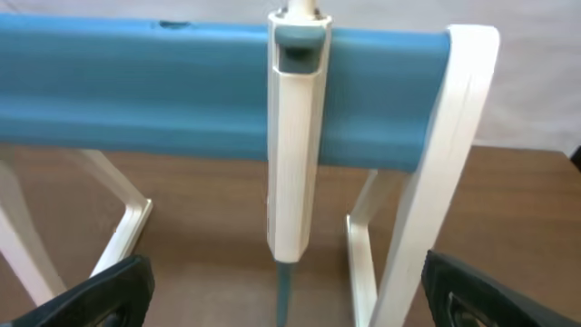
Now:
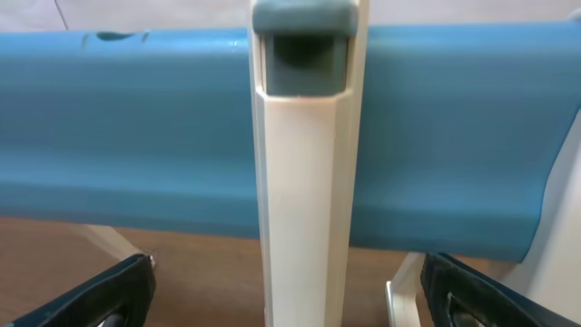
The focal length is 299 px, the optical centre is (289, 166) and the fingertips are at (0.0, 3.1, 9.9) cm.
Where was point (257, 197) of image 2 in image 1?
[267, 131]
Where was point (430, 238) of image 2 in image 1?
[364, 158]
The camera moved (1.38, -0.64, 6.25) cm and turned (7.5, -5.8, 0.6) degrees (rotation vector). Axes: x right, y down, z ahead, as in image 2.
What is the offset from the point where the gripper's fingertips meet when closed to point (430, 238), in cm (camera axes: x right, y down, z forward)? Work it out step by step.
Same point in image 1: (364, 158)
Lens distortion: small
With the camera's turn undone = (364, 158) rotated by (-7.5, 5.8, -0.6) degrees = (398, 197)
Parallax in y = 197 - 238 = -41 px
Pixels from centre = 197 - 166 = 31 px
Depth = (focal length * move down - pixels from centre * move ahead) / parallax = (299 * (-0.64) - 31 * 6.25) / (-41) = (-191.36 - 193.75) / (-41) = -385.11 / (-41) = 9.4 cm
Right of the camera = (x - centre x) * depth / focal length = (430 - 289) * 9.4 / 299 = 4.4 cm
Down from the camera = (y - centre y) * depth / focal length = (238 - 166) * 9.4 / 299 = 2.3 cm
Offset = (right, down, depth) - fingertips = (4.4, 2.3, 9.4) - (0.0, 3.1, 9.9) = (4.4, -0.8, -0.5) cm
If I closed now, would that point be between the fingertips? maybe
